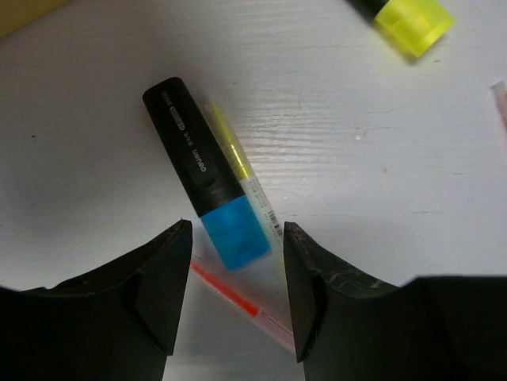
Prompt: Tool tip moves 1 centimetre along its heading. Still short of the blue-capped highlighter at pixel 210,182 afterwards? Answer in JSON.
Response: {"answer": true}

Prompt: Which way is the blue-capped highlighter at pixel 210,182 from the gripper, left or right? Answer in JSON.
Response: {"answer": "left"}

